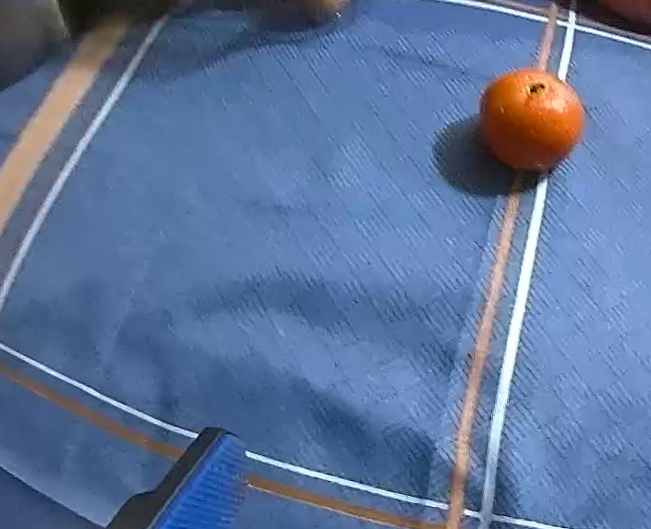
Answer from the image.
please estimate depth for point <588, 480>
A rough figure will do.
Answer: 15 cm
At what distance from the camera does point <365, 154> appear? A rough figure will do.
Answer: 22 cm
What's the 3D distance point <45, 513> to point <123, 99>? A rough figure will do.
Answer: 18 cm
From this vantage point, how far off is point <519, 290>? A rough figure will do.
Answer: 19 cm
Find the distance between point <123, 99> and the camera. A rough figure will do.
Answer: 25 cm
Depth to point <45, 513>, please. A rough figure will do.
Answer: 17 cm
